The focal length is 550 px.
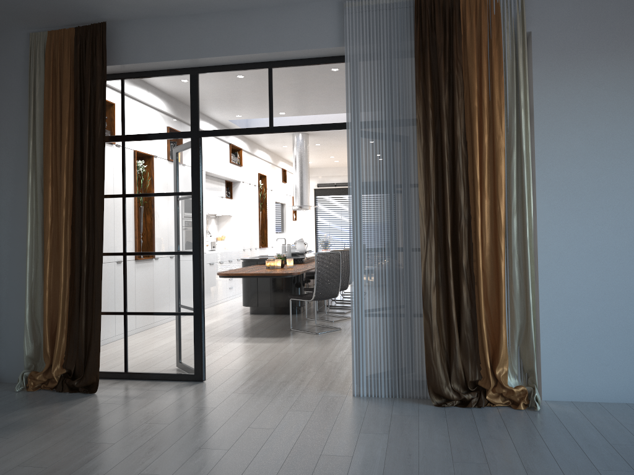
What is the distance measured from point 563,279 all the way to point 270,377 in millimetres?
2510

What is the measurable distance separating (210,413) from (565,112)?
3.33 m

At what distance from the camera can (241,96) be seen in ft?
15.3

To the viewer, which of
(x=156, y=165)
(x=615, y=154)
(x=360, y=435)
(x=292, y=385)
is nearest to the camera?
(x=360, y=435)

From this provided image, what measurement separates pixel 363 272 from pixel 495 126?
1442 millimetres

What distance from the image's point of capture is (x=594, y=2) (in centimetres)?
397

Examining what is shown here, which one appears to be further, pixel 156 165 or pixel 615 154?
pixel 156 165

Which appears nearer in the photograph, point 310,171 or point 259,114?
point 259,114

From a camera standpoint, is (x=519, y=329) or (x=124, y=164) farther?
(x=124, y=164)

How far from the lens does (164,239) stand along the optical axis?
4.77 m

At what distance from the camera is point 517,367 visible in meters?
3.96

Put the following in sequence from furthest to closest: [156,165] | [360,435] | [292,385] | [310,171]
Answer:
1. [310,171]
2. [156,165]
3. [292,385]
4. [360,435]

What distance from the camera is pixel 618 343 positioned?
3.90 m

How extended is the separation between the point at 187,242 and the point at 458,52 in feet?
8.77

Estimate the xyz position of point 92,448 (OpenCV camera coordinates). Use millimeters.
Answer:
(-1325, 1329, 3240)

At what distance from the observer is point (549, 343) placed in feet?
13.1

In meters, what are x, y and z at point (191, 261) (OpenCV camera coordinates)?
(-1.08, 0.33, 4.72)

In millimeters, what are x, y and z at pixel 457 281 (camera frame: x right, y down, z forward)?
(1027, 423, 4001)

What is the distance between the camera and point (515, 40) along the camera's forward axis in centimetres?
402

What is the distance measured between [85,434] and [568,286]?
343cm

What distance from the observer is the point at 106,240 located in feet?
16.0

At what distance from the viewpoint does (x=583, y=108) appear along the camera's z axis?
3964mm

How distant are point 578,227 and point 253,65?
2.86 m
